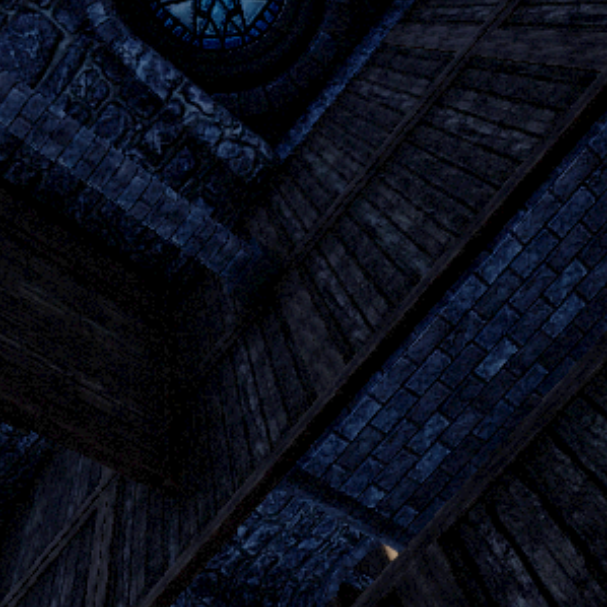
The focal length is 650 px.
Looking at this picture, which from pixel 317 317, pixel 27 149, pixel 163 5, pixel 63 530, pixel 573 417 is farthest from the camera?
pixel 163 5

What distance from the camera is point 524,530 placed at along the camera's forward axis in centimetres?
284

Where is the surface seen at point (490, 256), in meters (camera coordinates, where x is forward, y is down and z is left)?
(4.37, -0.33, -1.29)

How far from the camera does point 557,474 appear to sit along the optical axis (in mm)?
2860

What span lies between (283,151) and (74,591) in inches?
239

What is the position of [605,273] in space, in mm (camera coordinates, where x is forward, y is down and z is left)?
(4606, -228, -2217)

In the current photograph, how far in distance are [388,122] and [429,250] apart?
101 inches

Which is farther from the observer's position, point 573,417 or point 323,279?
point 323,279

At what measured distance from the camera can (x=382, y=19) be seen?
9.23 metres

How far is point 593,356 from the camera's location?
9.83 feet

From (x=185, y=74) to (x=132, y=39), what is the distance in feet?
4.47

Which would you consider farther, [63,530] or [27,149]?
[27,149]

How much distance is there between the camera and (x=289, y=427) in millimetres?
4978

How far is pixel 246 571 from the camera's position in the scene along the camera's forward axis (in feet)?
39.4

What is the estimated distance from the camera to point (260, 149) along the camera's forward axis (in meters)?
8.74

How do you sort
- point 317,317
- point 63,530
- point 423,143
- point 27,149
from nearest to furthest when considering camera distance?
point 317,317
point 423,143
point 63,530
point 27,149

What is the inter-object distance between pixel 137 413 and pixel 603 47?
4.86 meters

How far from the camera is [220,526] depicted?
494 centimetres

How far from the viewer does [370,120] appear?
733 centimetres

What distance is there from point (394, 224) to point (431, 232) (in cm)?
62

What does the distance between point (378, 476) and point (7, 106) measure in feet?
14.4

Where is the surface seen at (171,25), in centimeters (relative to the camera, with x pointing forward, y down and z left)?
(917, -396, 185)

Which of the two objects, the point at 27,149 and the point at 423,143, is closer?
the point at 423,143
